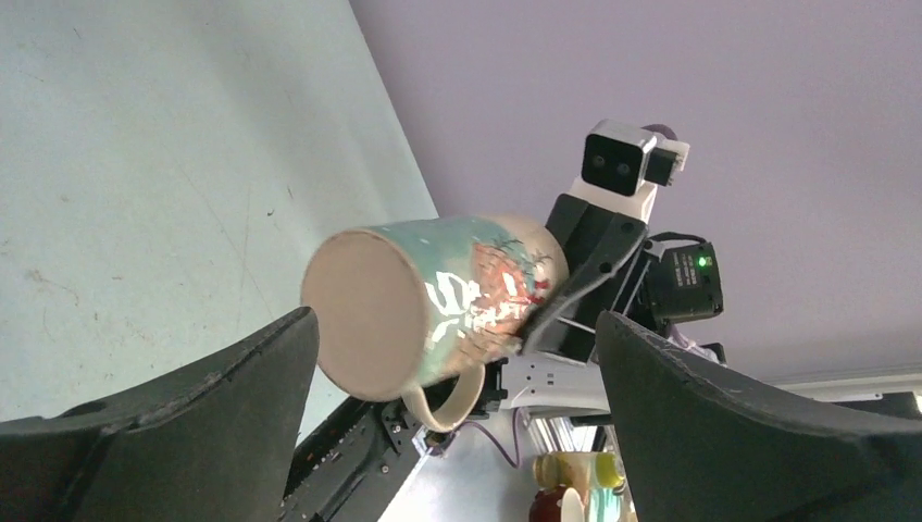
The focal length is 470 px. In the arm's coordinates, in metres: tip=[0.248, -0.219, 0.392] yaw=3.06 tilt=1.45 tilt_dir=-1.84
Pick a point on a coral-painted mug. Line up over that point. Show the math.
Coral-painted mug: at (424, 290)
Where the gripper would land: (31, 420)
Gap right in the picture ≈ 0.016 m
Gap up in the picture ≈ 0.022 m
Picture right, in the arm's axes = (cos(yaw), sin(yaw)) = (cos(3.06), sin(3.06)) = (-0.997, 0.082)
Picture up, in the arm's axes = (-sin(yaw), cos(yaw)) = (-0.082, -0.997)
Move = gap right · picture right + gap up · picture up = 0.016 · (-0.997, 0.082) + 0.022 · (-0.082, -0.997) = (-0.018, -0.021) m
Goal = tip + move = (0.248, -0.219) + (-0.018, -0.021) = (0.230, -0.240) m
Length of the move = √((-0.018)² + (-0.021)²) = 0.028 m
Lined up before moving (within 0.02 m)? 0.028 ≥ 0.02, so no
